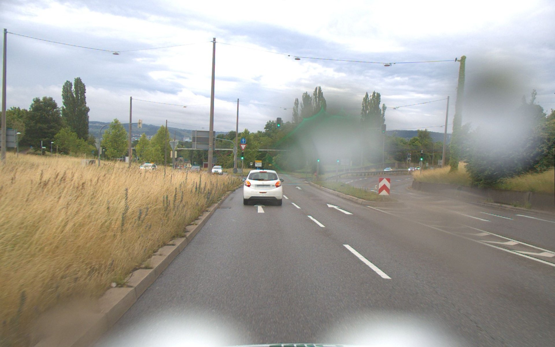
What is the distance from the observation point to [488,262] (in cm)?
806

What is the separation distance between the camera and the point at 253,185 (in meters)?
19.1

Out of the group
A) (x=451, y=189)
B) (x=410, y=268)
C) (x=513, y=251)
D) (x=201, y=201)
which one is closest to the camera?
(x=410, y=268)

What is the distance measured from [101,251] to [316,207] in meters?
13.2

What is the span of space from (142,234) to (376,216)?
984cm

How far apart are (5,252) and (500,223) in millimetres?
14260

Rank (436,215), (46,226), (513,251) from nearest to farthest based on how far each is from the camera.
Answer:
(46,226) → (513,251) → (436,215)

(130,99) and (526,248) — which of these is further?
(130,99)

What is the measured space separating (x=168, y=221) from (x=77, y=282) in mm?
4454

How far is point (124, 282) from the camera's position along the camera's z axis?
5.39 m

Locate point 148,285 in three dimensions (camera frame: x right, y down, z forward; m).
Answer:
(-1.67, 1.36, 5.82)

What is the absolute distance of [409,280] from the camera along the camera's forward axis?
21.8ft

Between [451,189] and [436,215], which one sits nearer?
[436,215]

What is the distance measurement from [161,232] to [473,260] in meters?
5.55

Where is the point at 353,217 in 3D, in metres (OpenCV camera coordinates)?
(2.35, 1.46, 15.29)

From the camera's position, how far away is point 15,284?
3.92m

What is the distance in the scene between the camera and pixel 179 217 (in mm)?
9478

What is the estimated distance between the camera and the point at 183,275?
671 centimetres

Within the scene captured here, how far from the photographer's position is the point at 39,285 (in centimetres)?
413

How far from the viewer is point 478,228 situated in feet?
42.5

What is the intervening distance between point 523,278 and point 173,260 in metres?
5.39

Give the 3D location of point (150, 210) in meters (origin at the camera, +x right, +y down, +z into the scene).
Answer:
(-2.43, 0.70, 8.61)

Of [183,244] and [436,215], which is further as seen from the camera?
[436,215]
